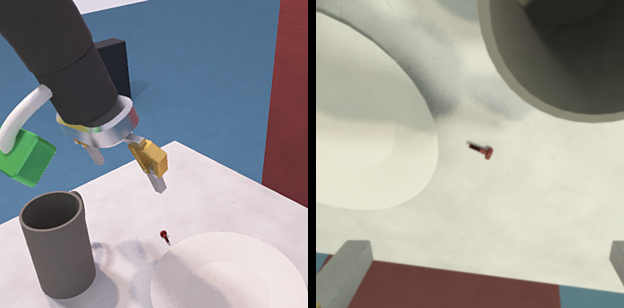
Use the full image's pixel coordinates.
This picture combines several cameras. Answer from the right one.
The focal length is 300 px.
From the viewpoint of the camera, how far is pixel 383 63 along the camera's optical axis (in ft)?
0.604

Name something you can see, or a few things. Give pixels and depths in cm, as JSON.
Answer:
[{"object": "bolt", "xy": [482, 151], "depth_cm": 22.7}, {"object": "mug", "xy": [594, 29], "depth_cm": 14.4}, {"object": "plate", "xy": [348, 117], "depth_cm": 22.9}]

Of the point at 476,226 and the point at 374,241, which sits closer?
the point at 476,226

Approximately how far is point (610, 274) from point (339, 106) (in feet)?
1.035

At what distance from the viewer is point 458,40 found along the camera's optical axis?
185 mm

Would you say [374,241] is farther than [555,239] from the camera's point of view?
Yes

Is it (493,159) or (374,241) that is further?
(374,241)

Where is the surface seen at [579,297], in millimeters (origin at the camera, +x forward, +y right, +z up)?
(1587, 604, -796)

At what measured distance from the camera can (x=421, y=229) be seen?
310 millimetres

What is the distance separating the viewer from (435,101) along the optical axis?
0.701 ft

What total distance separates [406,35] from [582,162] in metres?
0.156

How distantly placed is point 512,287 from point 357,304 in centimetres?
33.3

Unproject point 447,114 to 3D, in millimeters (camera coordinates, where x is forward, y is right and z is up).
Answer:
(219, -16, 28)

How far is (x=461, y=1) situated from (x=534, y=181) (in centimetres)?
14.6

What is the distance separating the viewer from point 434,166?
0.227 metres

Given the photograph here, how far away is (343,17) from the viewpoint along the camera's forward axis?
0.187m

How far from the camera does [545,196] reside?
256 mm

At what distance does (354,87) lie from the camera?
8.34 inches
